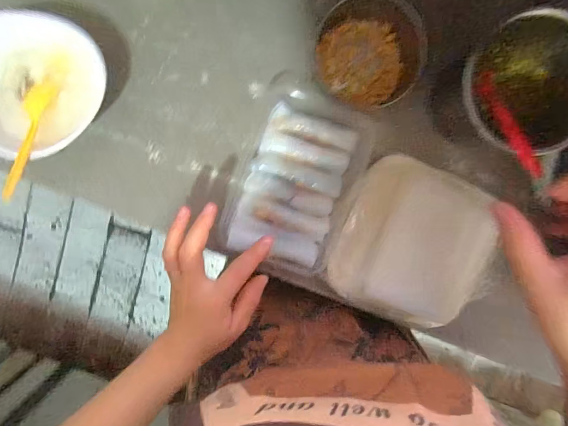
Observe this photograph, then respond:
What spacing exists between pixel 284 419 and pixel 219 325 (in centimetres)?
12.4

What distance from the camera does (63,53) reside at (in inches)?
12.71

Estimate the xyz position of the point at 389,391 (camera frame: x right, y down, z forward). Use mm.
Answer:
(73, 124, 242)

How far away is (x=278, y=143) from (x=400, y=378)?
234 millimetres

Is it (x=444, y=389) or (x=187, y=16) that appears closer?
(x=444, y=389)

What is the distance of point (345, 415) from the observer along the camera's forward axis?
0.202 metres

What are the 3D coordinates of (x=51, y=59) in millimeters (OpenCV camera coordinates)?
(-224, -147, 323)

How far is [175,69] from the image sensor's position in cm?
35.0

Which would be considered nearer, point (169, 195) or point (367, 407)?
point (367, 407)

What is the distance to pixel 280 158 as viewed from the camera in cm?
35.3

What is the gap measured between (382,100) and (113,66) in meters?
0.274

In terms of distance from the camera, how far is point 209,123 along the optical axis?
360 mm

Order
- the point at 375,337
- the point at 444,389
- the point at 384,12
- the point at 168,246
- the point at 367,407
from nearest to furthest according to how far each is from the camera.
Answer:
1. the point at 367,407
2. the point at 444,389
3. the point at 168,246
4. the point at 384,12
5. the point at 375,337

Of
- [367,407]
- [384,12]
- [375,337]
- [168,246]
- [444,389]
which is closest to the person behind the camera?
[367,407]

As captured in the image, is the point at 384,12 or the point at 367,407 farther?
the point at 384,12

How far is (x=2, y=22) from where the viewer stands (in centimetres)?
30.3

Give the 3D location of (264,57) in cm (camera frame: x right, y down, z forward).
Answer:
(-2.1, -16.2, 35.6)

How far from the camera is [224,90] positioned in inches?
14.08

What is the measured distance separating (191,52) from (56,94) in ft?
0.449

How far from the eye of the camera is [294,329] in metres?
0.384

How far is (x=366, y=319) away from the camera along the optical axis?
0.405 metres

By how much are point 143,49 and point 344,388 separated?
35.7 cm

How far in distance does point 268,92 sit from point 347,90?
0.268 ft
